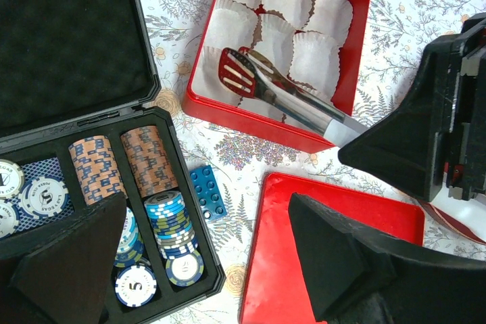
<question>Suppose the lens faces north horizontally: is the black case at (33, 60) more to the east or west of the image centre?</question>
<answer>West</answer>
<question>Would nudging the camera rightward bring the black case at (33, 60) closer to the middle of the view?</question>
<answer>No</answer>
